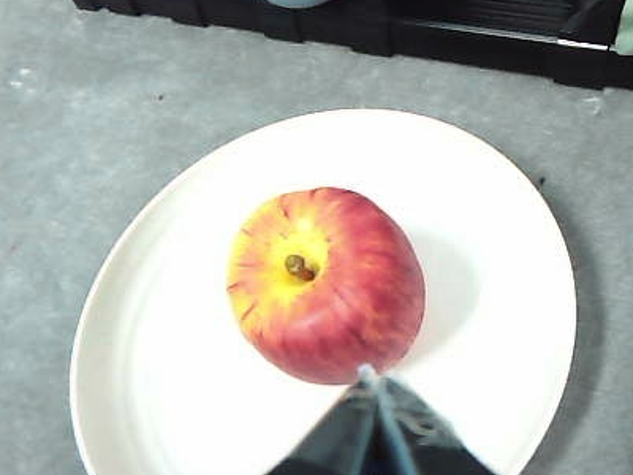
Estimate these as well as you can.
### The spot at column 94, row 300 — depth?
31.0cm

### camera to the apple seen at column 326, row 282 distance pls
23.3cm

### I want to know how far the spot at column 375, row 325 is from the camera.
23.1cm

### The spot at column 375, row 228 or the yellow plate seen at column 162, row 353: which one is farther away from the camera?
the yellow plate seen at column 162, row 353

### Distance of the spot at column 288, row 243 from the lens?
24.6cm

